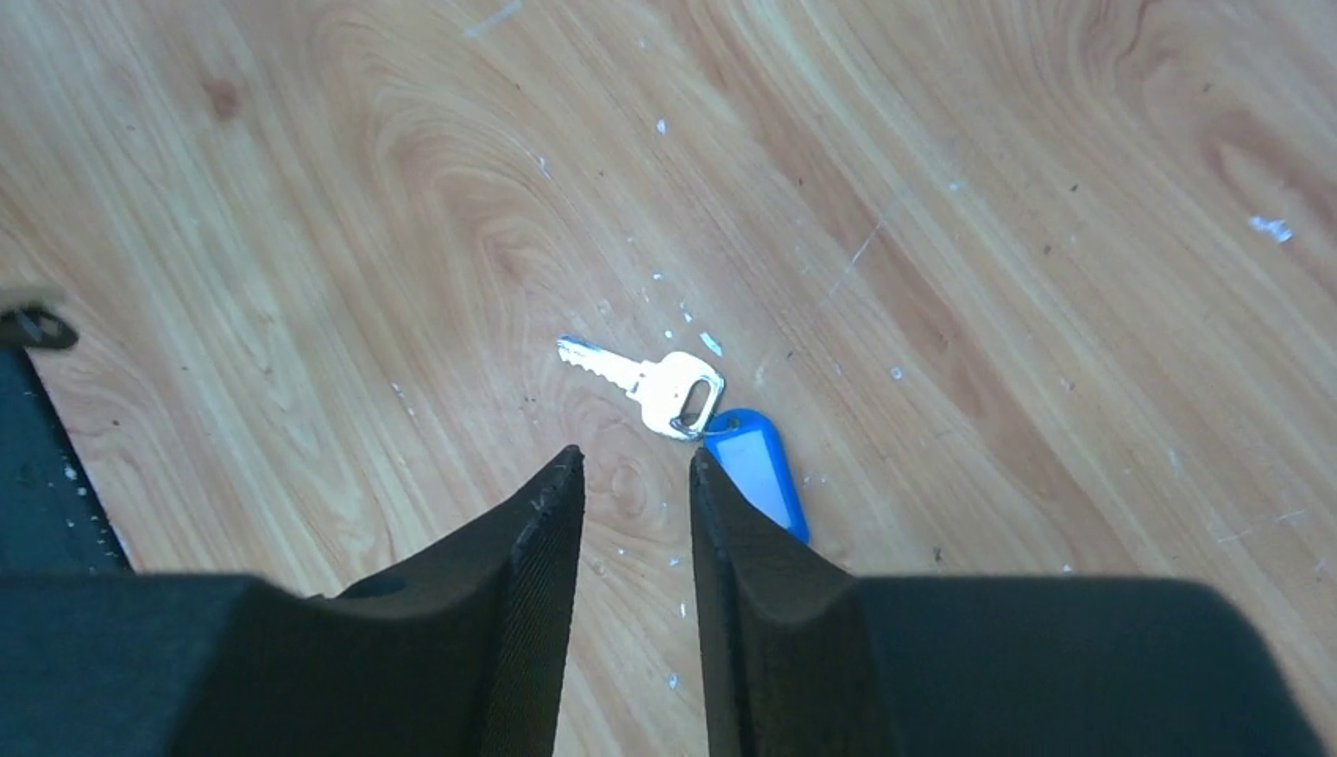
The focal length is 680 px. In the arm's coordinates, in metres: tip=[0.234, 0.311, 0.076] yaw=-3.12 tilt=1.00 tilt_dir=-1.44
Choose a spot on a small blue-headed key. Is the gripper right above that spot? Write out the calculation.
Small blue-headed key: pixel (744, 445)
Where the gripper would land: (672, 462)
Offset right in the picture ≈ 0.021 m
Offset up in the picture ≈ 0.005 m
Picture right, in the arm's axes = (cos(yaw), sin(yaw)) = (cos(-3.12), sin(-3.12)) = (-1.000, -0.022)
Picture up, in the arm's axes = (-sin(yaw), cos(yaw)) = (0.022, -1.000)
Move = offset right * picture right + offset up * picture up = 0.021 * (-1.000, -0.022) + 0.005 * (0.022, -1.000) = (-0.021, -0.005) m
Goal = tip + move = (0.234, 0.311) + (-0.021, -0.005) = (0.213, 0.306) m
Length of the move = sqrt((-0.021)^2 + (-0.005)^2) = 0.022 m
Lined up (within 0.02 m)? 0.022 >= 0.02, so no
